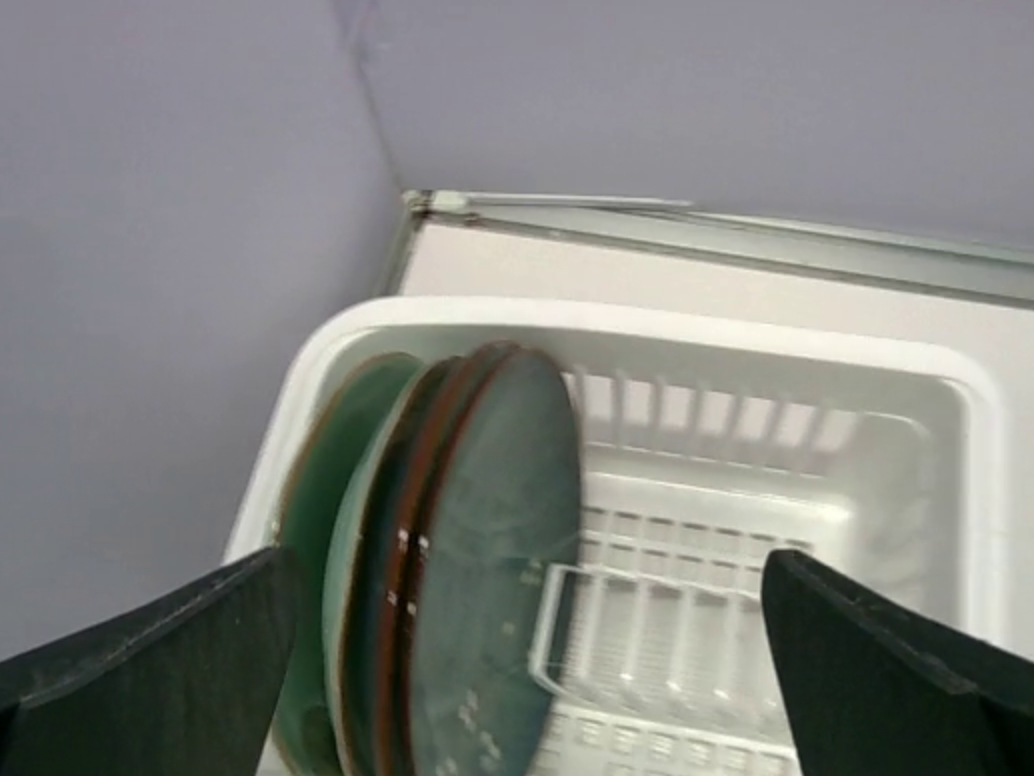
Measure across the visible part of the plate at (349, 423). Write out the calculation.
Actual size ≈ 15.6 cm
Edges: (290, 768), (358, 367)
Apparent size = √((358 − 290)² + (768 − 367)²) = 407 px
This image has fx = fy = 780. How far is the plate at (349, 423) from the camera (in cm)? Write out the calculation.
Depth = focal length × actual size / apparent size = 780 × 15.6 / 407 = 29.9 cm
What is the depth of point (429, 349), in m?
0.38
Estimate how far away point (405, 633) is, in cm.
26.5
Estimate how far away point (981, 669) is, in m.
0.09
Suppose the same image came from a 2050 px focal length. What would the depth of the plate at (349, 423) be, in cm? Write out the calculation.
Depth = focal length × actual size / apparent size = 2050 × 15.6 / 407 = 78.6 cm
